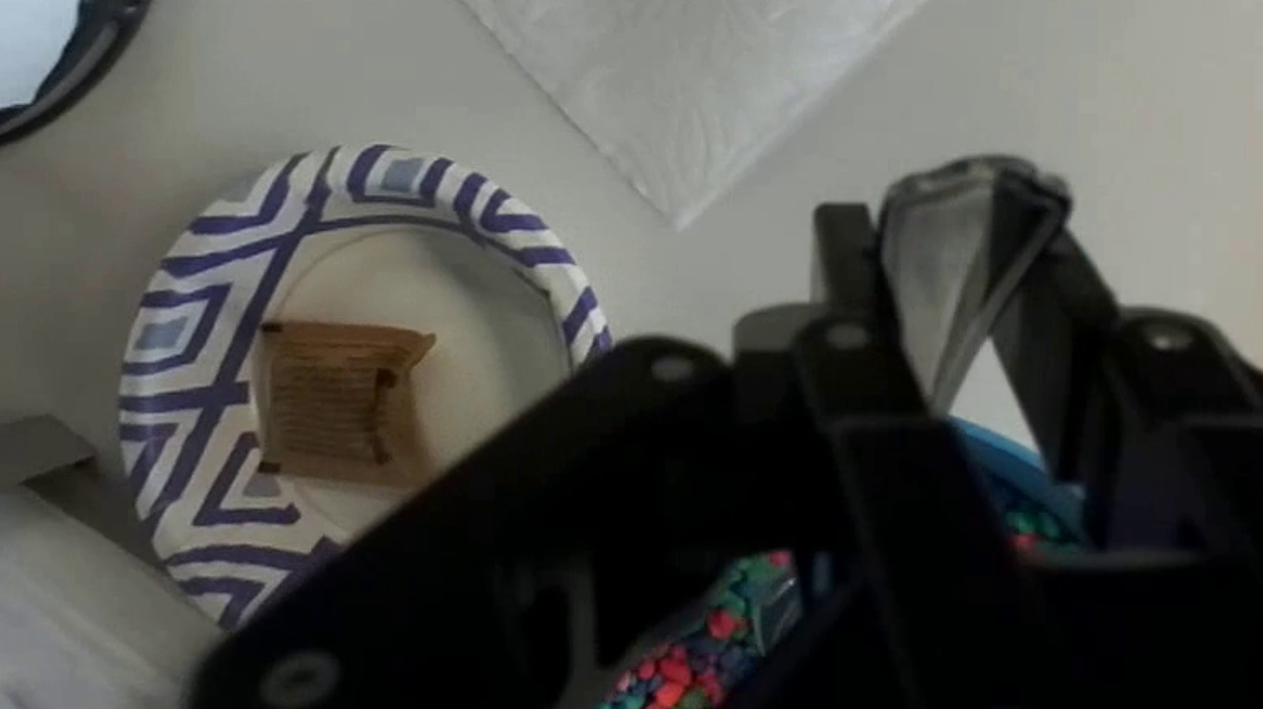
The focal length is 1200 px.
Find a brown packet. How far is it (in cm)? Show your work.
Pixel: (336, 382)
Edges: (342, 480), (349, 325)
Apparent size = √((349 − 342)² + (480 − 325)²) = 155 px
True size ≈ 4.8 cm
Depth = focal length × true size / apparent size = 1200 × 4.8 / 155 = 37.2 cm
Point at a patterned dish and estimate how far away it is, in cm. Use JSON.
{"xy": [366, 234], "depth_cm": 36.3}
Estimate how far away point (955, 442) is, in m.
0.102
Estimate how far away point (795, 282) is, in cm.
35.2
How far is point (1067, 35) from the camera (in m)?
0.338
